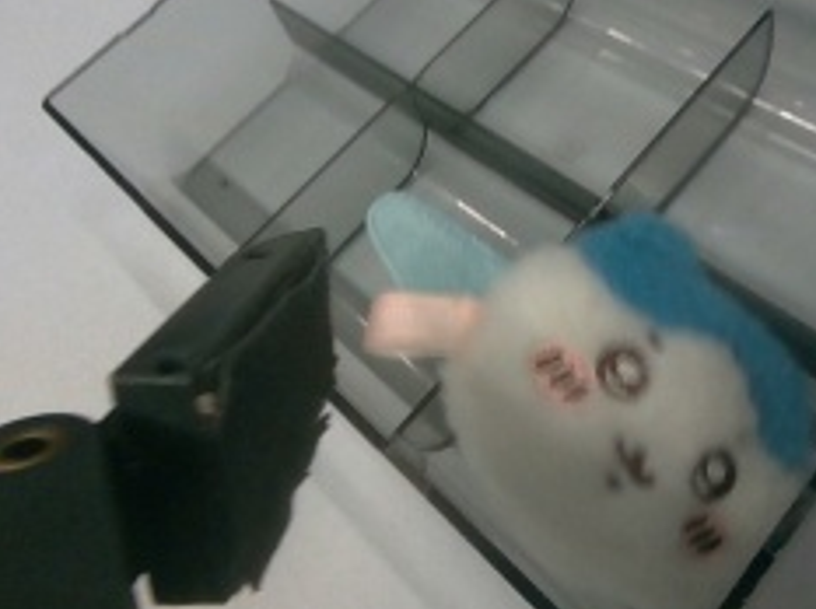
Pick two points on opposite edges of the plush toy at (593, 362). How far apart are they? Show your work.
Physical span ≈ 4.9 cm
Edges: (475, 469), (699, 268)
Span in the image = sqrt((699 - 475)^2 + (469 - 268)^2) = 301 px
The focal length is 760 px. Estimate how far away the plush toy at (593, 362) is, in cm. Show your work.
Depth = focal length * physical span / span in the image = 760 * 4.9 / 301 = 12.4 cm
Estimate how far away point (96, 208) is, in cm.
22.2
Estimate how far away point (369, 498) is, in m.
0.160
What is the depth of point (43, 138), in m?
0.243
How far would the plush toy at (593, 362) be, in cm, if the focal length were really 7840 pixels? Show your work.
Depth = focal length * physical span / span in the image = 7840 * 4.9 / 301 = 127.6 cm
